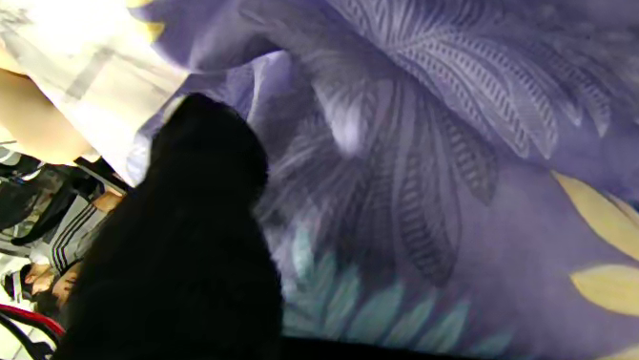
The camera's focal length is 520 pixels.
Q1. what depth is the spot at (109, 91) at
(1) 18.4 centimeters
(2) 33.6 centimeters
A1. 2

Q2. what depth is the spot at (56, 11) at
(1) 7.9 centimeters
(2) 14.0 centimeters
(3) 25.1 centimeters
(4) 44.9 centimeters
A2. 3

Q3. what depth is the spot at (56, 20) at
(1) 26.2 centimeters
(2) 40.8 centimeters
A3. 1

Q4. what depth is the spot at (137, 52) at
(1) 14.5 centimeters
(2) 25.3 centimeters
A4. 2

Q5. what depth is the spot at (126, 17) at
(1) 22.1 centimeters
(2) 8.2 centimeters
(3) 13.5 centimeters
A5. 1

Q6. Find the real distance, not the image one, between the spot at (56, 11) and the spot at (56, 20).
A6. 1.2 centimeters

